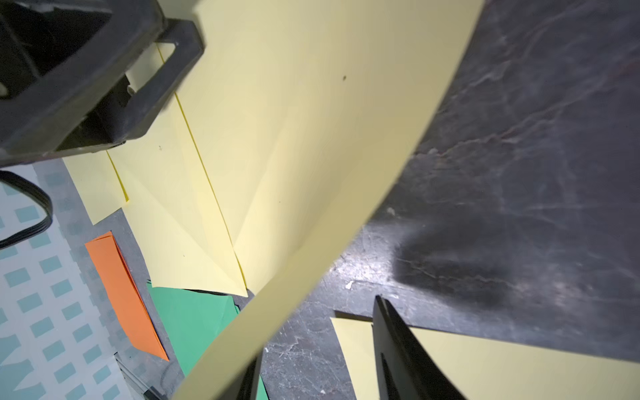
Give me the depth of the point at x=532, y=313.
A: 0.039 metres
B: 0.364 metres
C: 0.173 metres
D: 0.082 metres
D

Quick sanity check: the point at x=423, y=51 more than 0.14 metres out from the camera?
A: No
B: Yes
A

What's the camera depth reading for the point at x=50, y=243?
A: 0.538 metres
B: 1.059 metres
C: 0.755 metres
A

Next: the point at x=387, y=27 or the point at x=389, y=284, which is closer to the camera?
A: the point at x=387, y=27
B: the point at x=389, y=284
A

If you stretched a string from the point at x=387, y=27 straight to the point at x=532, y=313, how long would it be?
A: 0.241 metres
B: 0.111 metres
B

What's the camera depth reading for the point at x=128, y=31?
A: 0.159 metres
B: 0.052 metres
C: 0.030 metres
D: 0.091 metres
D

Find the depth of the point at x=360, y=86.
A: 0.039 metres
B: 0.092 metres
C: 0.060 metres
B

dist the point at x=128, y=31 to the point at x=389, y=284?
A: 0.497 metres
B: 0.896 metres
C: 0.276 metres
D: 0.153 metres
D

